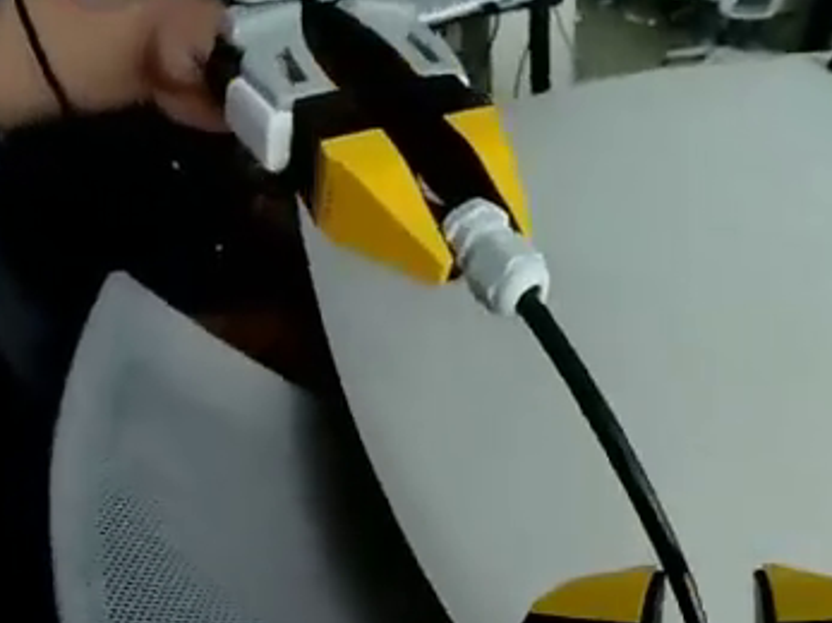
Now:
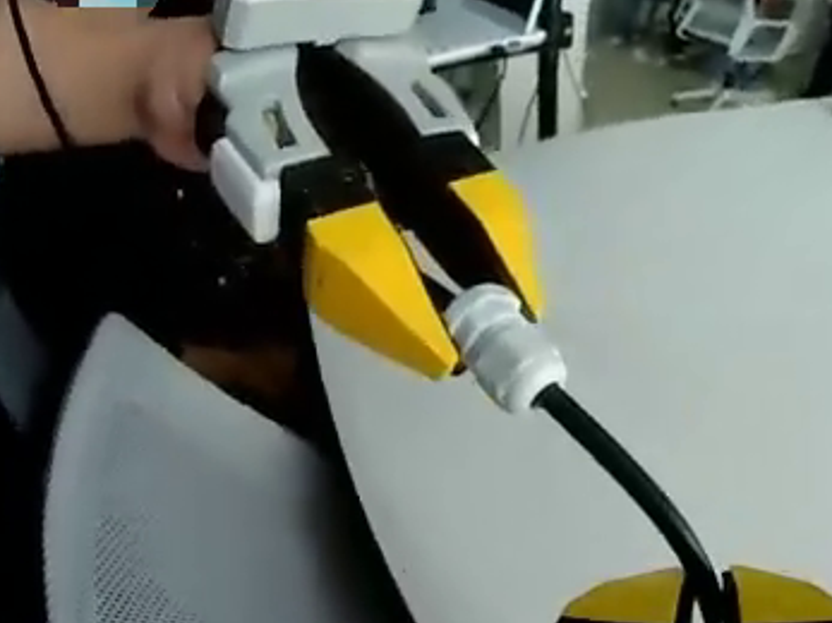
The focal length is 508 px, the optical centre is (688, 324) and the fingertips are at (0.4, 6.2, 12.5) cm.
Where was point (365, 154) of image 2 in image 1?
[367, 93]
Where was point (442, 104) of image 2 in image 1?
[436, 52]
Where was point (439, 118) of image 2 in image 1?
[434, 63]
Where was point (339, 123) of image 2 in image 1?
[343, 66]
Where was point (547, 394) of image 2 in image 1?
[528, 299]
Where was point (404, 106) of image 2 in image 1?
[401, 53]
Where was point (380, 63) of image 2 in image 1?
[377, 17]
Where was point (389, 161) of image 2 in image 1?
[389, 99]
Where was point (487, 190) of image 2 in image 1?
[479, 122]
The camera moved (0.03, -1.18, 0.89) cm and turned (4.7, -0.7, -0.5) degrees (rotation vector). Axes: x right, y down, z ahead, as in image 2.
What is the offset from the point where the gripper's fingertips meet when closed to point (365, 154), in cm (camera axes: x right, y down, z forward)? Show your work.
Same point in image 1: (367, 93)
Lens distortion: too large to triangulate
Depth ≈ 13.9 cm
Right of the camera ≈ -10.9 cm
Down from the camera ≈ -5.7 cm
From the fingertips = (right, down, depth) − fingertips = (-10.9, -5.7, 13.9) − (0.4, 6.2, 12.5) = (-11.3, -11.9, 1.4) cm
Would the fingertips close on that exact spot? no
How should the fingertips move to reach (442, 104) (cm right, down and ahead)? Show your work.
Same point in image 1: (436, 52)
Lens distortion: too large to triangulate
Depth ≈ 14.4 cm
Right of the camera ≈ -8.2 cm
Down from the camera ≈ -7.4 cm
From the fingertips = (right, down, depth) − fingertips = (-8.2, -7.4, 14.4) − (0.4, 6.2, 12.5) = (-8.6, -13.6, 1.9) cm
Would the fingertips close on that exact spot? no
